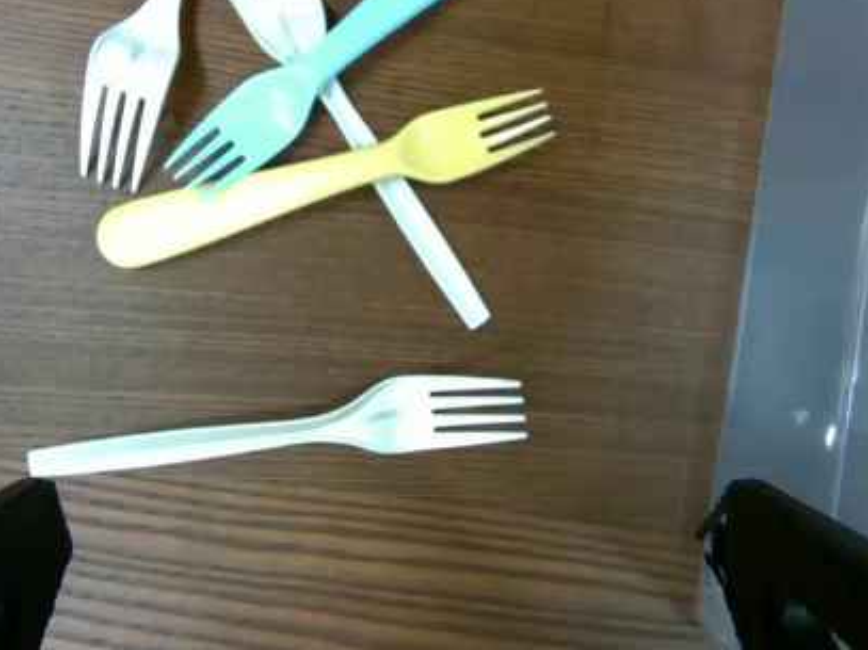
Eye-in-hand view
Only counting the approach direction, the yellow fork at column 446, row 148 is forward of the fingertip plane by 165mm.
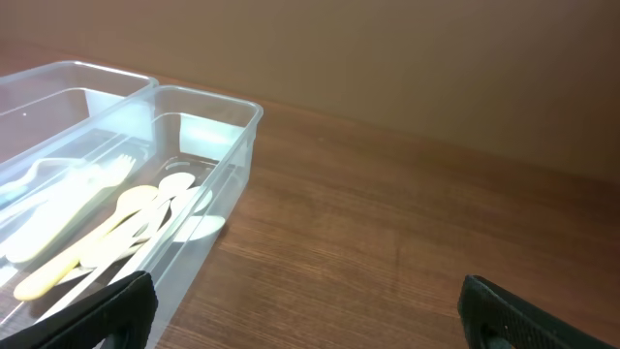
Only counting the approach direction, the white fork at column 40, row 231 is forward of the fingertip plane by 166mm.
